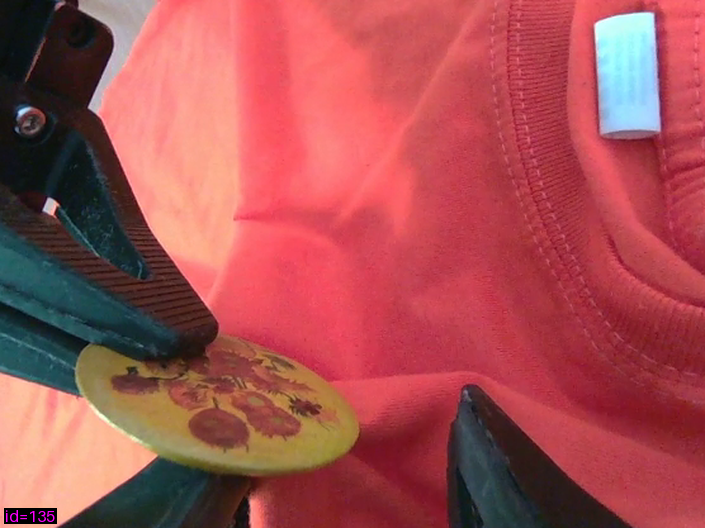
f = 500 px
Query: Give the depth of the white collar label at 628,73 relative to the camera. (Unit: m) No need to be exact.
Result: It's roughly 0.10 m from the lens.
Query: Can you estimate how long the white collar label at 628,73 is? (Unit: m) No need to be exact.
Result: 0.03 m, roughly.
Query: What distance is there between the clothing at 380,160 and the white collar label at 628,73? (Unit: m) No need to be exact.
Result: Around 0.07 m, point to point.
